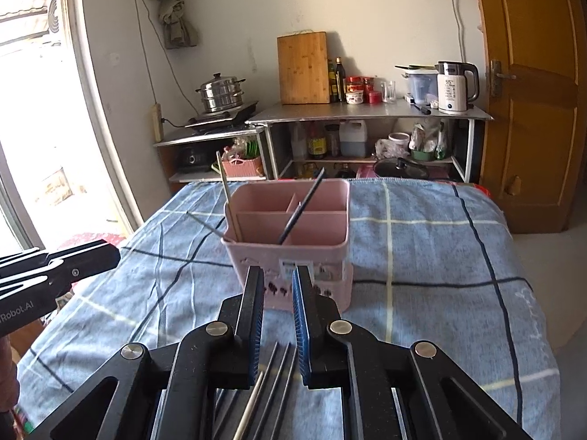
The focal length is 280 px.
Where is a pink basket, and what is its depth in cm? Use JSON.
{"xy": [325, 219], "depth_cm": 31.4}
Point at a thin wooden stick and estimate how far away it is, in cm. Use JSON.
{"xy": [233, 217], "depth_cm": 34.4}
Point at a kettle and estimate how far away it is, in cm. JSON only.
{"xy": [455, 100], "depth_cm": 94.5}
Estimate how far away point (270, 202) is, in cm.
37.3
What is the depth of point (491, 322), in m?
0.235
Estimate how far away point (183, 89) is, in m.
1.720
